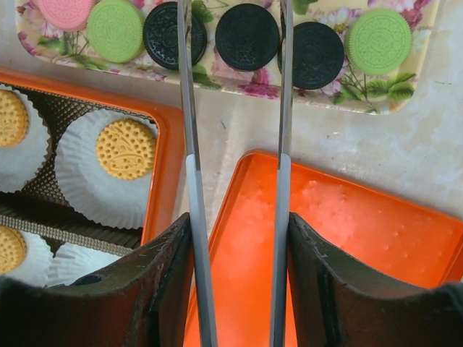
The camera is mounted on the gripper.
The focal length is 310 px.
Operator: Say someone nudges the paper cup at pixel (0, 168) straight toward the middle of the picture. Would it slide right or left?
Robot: right
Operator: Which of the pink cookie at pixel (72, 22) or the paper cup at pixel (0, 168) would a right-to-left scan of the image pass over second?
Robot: the paper cup
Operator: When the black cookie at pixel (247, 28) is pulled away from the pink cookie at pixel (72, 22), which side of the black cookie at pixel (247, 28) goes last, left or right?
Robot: left
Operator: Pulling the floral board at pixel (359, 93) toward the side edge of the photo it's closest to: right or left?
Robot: right
